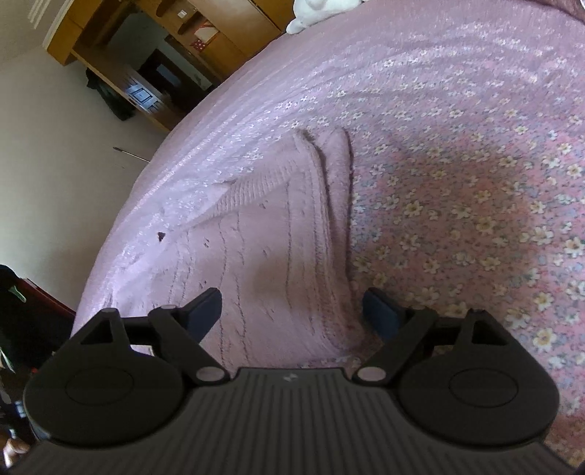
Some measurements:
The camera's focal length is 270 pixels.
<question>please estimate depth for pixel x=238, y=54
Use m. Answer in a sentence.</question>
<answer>The z-distance from the camera to pixel x=238, y=54 is 2.335 m.</answer>
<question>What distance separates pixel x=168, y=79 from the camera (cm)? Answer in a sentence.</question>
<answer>Relative to the camera, pixel x=168, y=79 sits at a depth of 314.2 cm.</answer>
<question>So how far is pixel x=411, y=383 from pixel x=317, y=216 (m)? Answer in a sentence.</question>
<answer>Measured point to point, pixel x=411, y=383 and pixel x=317, y=216 are 0.158 m apart.</answer>
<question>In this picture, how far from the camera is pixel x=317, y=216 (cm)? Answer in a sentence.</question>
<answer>The z-distance from the camera to pixel x=317, y=216 is 20.1 cm.</answer>
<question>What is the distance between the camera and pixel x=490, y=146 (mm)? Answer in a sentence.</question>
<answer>The camera sees pixel x=490, y=146 at a depth of 142 mm.</answer>
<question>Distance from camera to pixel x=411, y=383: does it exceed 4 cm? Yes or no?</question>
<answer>yes</answer>
